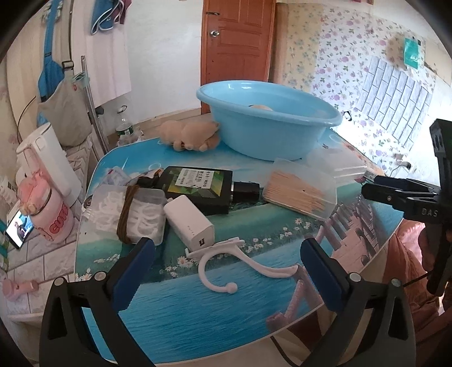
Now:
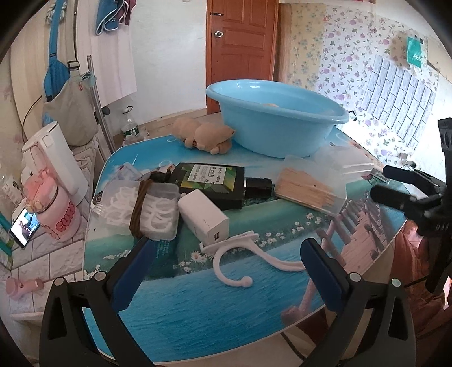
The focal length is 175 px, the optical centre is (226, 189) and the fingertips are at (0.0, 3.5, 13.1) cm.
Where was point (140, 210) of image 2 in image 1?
[127, 215]
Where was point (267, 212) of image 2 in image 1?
[254, 217]
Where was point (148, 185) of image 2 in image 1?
[135, 191]
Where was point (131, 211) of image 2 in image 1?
[118, 217]
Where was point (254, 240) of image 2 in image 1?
[240, 246]
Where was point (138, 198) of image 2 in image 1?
[125, 203]
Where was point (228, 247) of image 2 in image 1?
[213, 253]
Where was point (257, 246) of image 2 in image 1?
[243, 252]
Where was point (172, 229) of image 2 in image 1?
[159, 234]
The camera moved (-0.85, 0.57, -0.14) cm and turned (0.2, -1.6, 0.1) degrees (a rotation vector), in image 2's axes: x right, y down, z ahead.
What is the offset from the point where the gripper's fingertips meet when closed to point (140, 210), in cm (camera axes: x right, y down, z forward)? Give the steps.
In image 1: (127, 215)
Lens distortion: too large to triangulate
Depth by eye ~ 13.5 cm
Right of the camera ~ -7.3 cm
Down from the camera ~ 1.7 cm
From the fingertips = (right, down, depth) - fingertips = (-7.3, 1.7, 13.5) - (0.0, 3.5, 13.1) = (-7.3, -1.8, 0.4) cm
Is that point where the fingertips would close? no
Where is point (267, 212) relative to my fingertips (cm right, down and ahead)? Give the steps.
In image 1: (254, 217)
Lens distortion: small
Corrected for the turn = (254, 217) rotated by (-0.2, 1.6, -0.1) degrees = (259, 218)
Parallax in x = 259 - 267 = -8 px, too small to triangulate
Depth by eye ~ 18.3 cm
Right of the camera = (x - centre x) * depth / focal length = (267 - 226) * 18.3 / 175 = 4.3 cm
Down from the camera = (y - centre y) * depth / focal length = (212 - 189) * 18.3 / 175 = 2.4 cm
From the fingertips = (right, down, depth) - fingertips = (4.3, 2.4, 18.3) - (0.0, 3.5, 13.1) = (4.3, -1.1, 5.2) cm
Is that point where the fingertips would close? no
